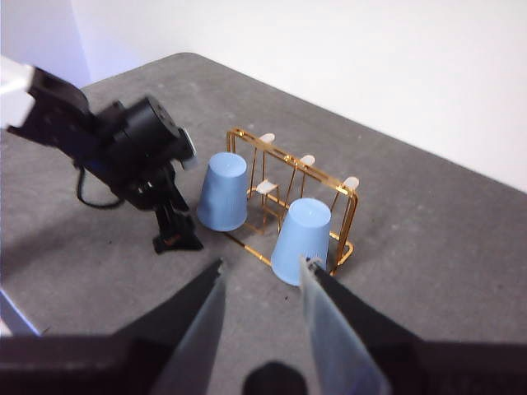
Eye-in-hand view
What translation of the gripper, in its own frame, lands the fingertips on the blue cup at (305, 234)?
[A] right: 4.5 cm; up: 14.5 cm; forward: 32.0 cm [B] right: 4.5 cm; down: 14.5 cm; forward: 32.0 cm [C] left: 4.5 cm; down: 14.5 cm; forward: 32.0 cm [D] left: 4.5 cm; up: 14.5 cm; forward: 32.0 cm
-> B
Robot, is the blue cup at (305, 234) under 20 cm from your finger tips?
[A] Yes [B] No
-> B
